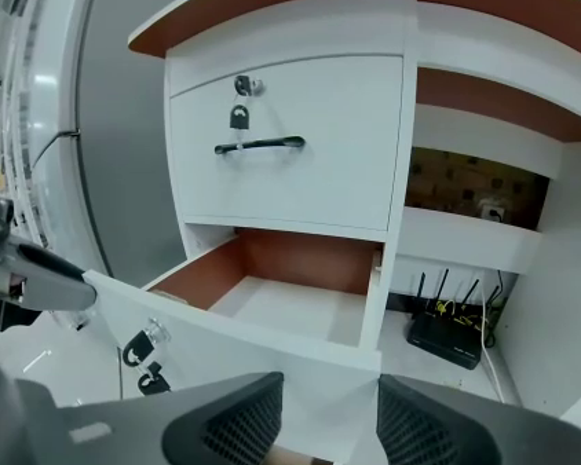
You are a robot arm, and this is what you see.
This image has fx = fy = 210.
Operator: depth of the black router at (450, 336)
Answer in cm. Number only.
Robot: 49.4
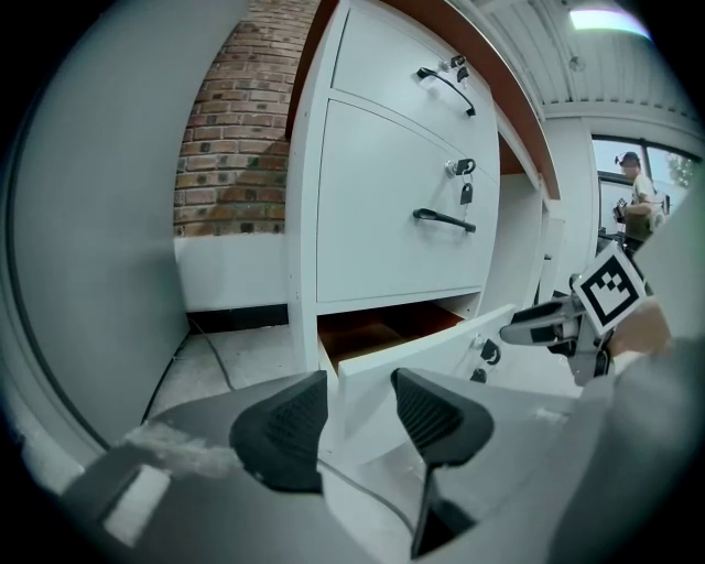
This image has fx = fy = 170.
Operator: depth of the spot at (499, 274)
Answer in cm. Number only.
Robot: 59.7
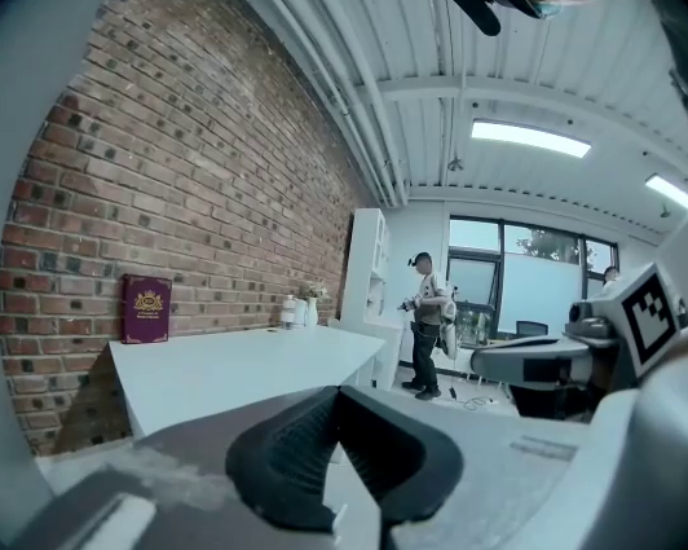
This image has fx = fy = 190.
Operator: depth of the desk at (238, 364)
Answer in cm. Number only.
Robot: 50.8
